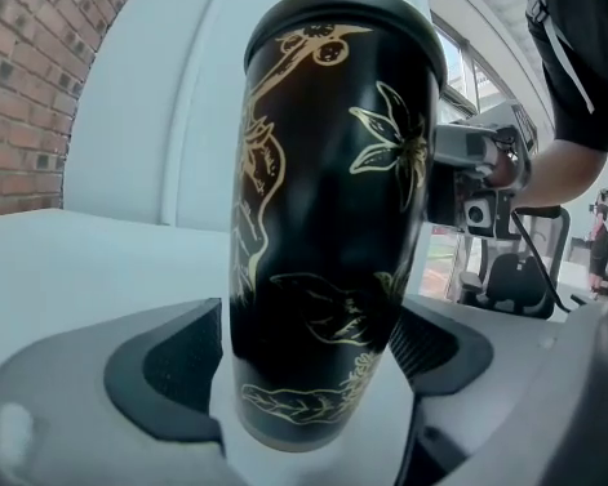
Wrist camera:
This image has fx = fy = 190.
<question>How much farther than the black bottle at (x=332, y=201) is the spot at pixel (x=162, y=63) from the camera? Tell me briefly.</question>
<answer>The gap is 27.9 cm.</answer>
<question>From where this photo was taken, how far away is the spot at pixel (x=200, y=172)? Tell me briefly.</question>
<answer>About 47.7 cm.</answer>
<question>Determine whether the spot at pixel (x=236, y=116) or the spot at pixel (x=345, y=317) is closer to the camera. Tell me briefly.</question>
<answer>Pretty sure it's the spot at pixel (x=345, y=317).</answer>
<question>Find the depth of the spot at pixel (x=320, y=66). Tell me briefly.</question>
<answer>Maybe 5.0 cm.</answer>
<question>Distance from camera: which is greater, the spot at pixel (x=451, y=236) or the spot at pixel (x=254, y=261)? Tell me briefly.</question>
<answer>The spot at pixel (x=451, y=236) sits farther back.</answer>
